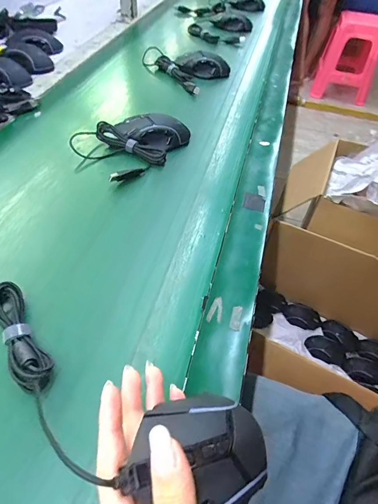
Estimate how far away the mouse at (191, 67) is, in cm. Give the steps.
Edge pixels: (142, 63), (230, 71)
Actual size ≈ 19.1 cm
Size in the image = √((230 - 142)² + (71 - 63)²) = 88 px
Focal length ≈ 340 px
Depth = focal length × actual size / size in the image = 340 × 19.1 / 88 = 73.8 cm
